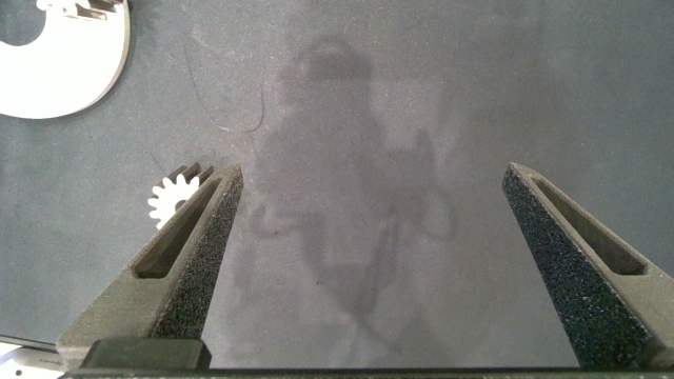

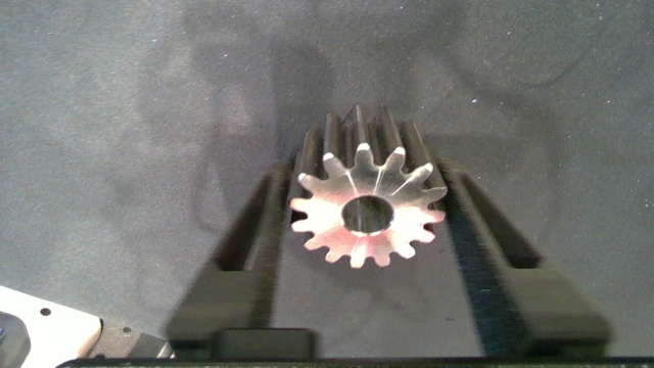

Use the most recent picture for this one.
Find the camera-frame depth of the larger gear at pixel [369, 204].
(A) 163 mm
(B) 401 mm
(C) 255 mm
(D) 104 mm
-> D
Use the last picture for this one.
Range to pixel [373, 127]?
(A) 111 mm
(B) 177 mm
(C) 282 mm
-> A
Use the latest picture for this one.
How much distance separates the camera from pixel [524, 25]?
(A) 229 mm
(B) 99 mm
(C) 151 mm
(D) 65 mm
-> B
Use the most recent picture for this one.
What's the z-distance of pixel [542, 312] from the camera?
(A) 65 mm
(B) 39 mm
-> A
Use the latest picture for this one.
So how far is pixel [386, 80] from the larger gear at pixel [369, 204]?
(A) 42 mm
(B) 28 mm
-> A
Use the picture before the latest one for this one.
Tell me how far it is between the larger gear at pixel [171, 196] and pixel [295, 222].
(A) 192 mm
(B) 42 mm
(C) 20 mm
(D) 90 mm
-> D
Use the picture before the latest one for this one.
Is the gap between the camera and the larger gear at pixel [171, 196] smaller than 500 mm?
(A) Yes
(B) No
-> A
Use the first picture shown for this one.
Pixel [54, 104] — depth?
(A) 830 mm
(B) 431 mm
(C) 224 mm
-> C
